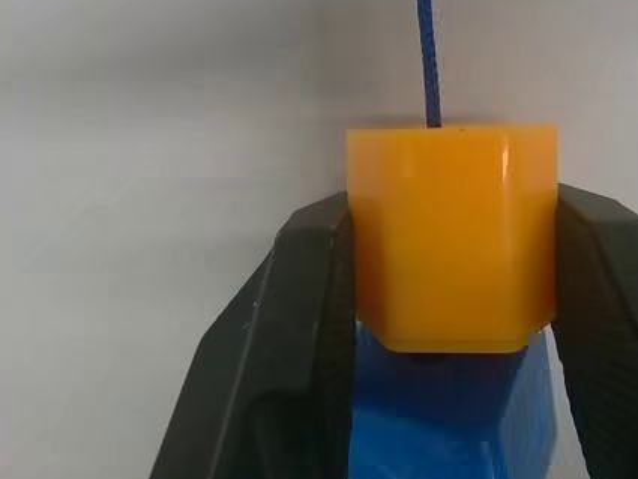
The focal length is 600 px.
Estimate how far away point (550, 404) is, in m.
0.110
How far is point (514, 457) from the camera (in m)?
0.088
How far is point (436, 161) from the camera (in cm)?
8.2
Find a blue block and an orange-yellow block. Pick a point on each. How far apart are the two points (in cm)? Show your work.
Blue block: pixel (442, 430), depth ≈ 8.2 cm
Orange-yellow block: pixel (454, 237), depth ≈ 8.1 cm
Difference in the image plane ≈ 2.7 cm
Depth difference = 8.2 - 8.1 = 0.1 cm
Straight-line distance = √(difference in the image plane² + depth difference²) = √(2.7² + 0.1²) = 2.7 cm
